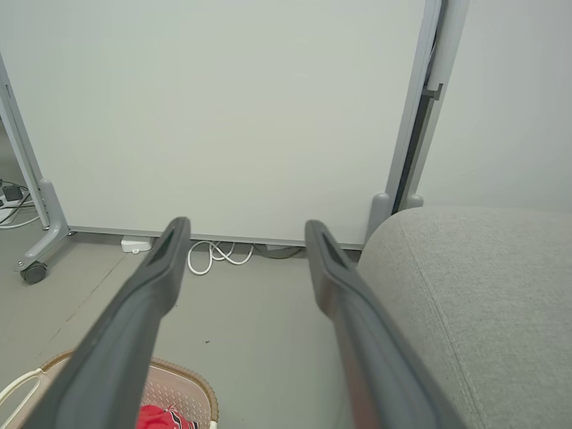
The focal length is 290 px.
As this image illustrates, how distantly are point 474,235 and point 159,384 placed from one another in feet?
1.650

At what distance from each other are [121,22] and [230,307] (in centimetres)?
69.6

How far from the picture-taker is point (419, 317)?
32.3 cm

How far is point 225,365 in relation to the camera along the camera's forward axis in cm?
58.6

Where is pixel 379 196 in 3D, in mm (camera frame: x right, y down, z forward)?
(232, -46, 767)

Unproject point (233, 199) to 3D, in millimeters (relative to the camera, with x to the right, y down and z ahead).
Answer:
(-144, -41, 785)

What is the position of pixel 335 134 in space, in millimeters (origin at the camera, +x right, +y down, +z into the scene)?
(111, -186, 691)

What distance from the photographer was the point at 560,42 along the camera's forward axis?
0.578m

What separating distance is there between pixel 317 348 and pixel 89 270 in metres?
0.668

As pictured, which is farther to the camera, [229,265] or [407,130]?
[229,265]

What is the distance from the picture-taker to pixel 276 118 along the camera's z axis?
67.3 centimetres

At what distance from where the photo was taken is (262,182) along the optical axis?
757 mm

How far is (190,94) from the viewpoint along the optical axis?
0.645 meters

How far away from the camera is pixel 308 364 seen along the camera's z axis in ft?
1.993

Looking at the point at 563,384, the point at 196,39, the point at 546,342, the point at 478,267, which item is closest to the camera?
the point at 563,384

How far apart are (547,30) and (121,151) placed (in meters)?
0.954

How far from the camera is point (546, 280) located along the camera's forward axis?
31.9cm

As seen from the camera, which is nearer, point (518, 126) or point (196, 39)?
point (196, 39)

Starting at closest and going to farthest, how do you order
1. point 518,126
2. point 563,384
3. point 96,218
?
point 563,384 → point 518,126 → point 96,218

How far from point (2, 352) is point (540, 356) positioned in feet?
2.946

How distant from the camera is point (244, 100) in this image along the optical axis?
25.67 inches

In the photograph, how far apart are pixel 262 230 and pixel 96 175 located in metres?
0.493
